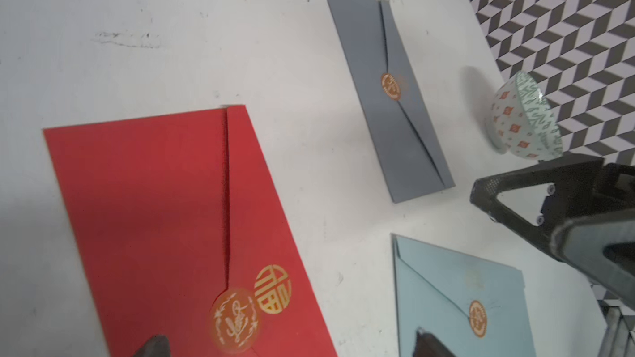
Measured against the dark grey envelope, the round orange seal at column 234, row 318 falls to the left in the image.
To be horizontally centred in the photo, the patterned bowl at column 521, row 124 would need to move left.
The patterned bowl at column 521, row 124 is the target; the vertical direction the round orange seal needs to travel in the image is up.
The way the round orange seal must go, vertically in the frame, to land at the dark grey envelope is up.
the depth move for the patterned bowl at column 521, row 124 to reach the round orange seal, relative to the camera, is closer
